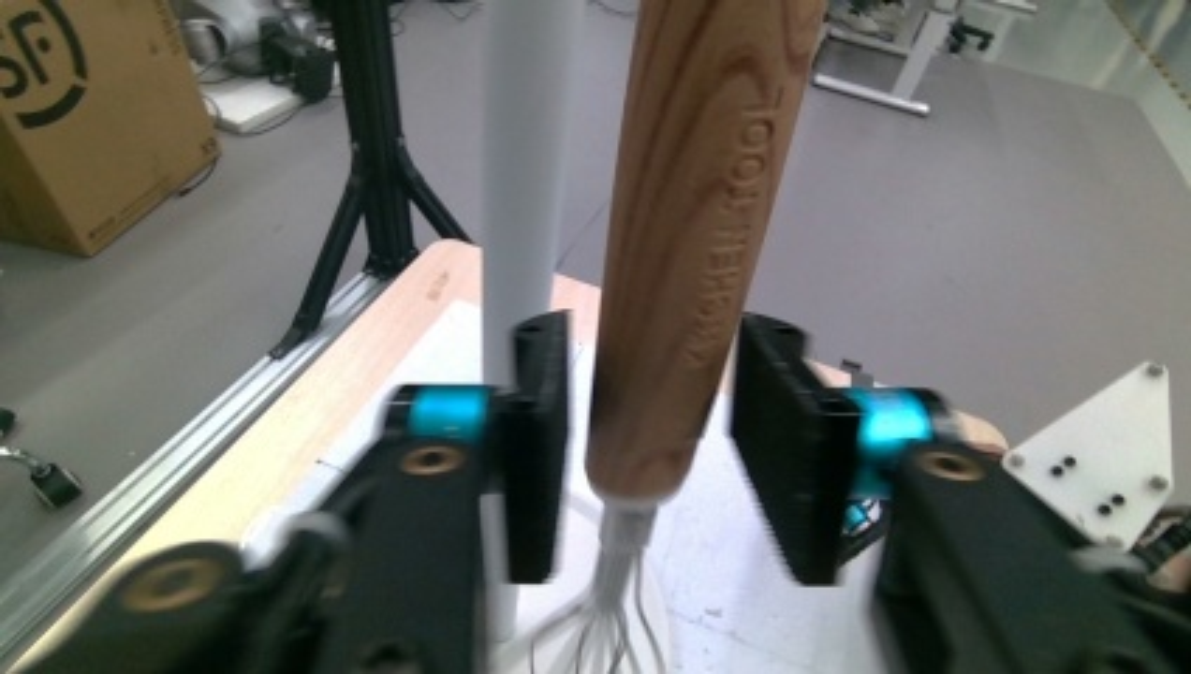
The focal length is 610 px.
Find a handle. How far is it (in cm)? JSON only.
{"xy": [720, 49], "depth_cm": 7.0}
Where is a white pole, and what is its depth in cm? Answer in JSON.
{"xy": [532, 54], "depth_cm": 11.6}
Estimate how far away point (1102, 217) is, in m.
2.060
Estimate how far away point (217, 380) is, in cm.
120.7
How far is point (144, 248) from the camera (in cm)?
143.5
